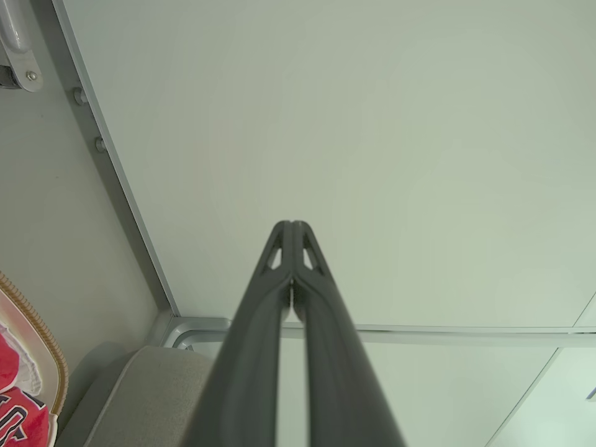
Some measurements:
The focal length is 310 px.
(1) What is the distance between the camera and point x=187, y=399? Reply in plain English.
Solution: The scene depth at point x=187, y=399 is 55.7 centimetres.
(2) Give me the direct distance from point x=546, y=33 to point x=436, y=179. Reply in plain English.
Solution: The Euclidean distance from point x=546, y=33 to point x=436, y=179 measures 27.4 centimetres.
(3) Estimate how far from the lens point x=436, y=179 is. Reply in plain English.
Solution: Looking through the camera, point x=436, y=179 is about 60.3 centimetres away.
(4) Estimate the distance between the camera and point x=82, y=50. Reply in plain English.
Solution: In this image, the depth of point x=82, y=50 is roughly 50.6 centimetres.
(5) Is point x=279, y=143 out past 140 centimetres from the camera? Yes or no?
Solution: No.
